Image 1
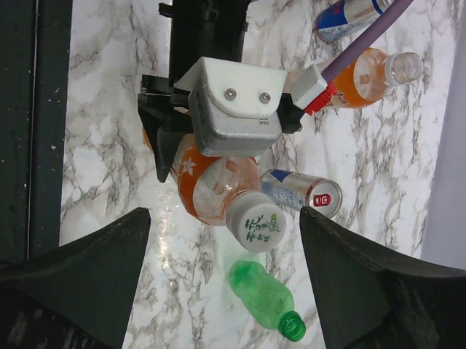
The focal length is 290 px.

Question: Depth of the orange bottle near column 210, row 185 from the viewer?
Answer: Somewhere near 182 mm.

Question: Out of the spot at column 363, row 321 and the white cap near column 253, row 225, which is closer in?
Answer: The spot at column 363, row 321, by the look of it.

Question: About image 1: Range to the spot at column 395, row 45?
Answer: Its depth is about 534 mm.

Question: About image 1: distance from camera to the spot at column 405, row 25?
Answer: The depth is 537 mm.

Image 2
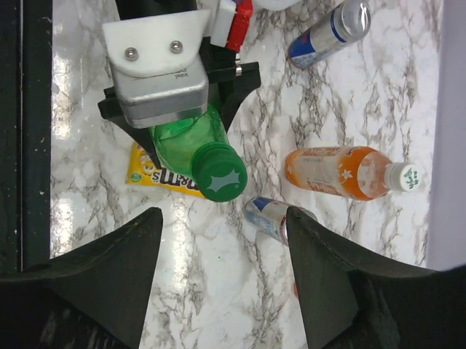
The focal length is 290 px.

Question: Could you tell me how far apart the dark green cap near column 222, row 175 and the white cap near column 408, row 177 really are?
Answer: About 219 mm apart.

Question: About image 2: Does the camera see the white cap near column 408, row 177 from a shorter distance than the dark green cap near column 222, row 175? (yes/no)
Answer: no

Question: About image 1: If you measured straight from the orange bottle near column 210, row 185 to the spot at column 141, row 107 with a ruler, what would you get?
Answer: Close to 112 mm.

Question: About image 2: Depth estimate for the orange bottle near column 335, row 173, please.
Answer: The camera is 354 mm from the orange bottle near column 335, row 173.

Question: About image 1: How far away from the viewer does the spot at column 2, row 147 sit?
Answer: About 337 mm from the camera.

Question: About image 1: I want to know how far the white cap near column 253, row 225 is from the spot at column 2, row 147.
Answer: Estimated: 344 mm.

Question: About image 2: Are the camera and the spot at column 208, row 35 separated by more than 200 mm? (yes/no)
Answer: no

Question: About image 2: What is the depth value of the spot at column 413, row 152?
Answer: That's 583 mm.

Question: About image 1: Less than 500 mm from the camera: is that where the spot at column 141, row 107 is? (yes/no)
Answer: yes

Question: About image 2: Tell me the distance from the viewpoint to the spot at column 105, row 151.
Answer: The depth is 402 mm.

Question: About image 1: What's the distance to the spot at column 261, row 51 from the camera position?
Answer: The camera is 438 mm from the spot at column 261, row 51.

